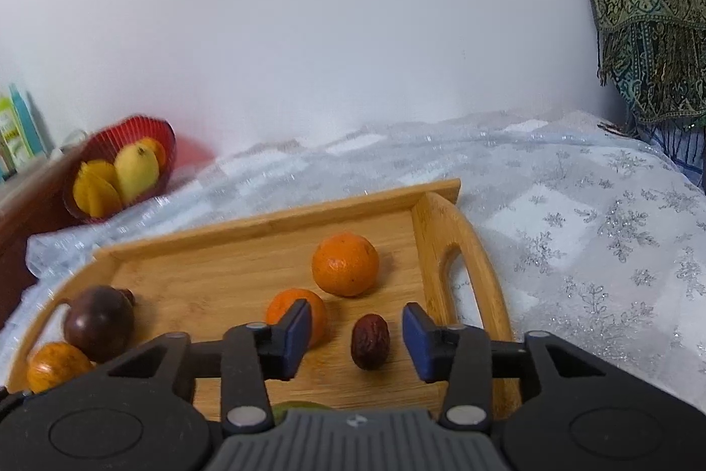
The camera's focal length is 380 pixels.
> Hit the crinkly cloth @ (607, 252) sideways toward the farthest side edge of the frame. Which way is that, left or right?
left
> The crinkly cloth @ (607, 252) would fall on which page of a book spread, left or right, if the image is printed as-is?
right
